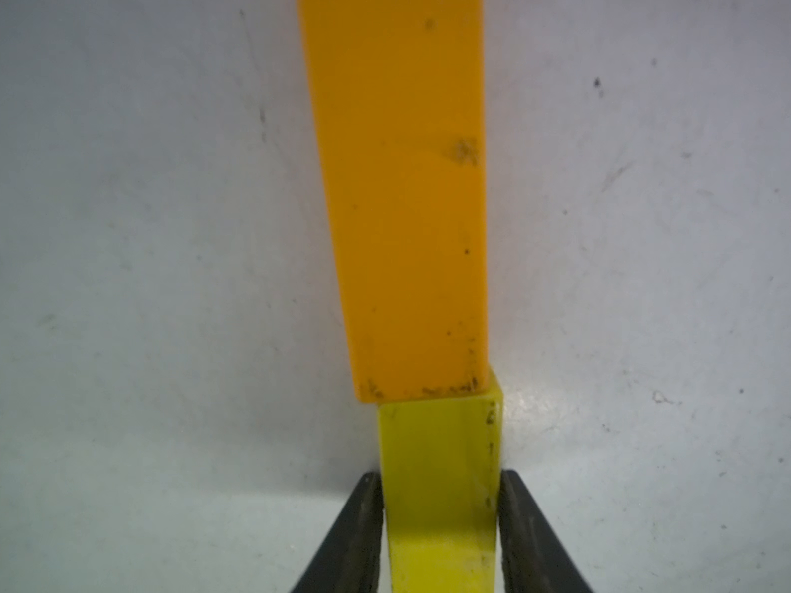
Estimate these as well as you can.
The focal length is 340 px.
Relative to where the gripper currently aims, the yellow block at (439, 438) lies 0.2 centimetres to the right and 2.9 centimetres up.
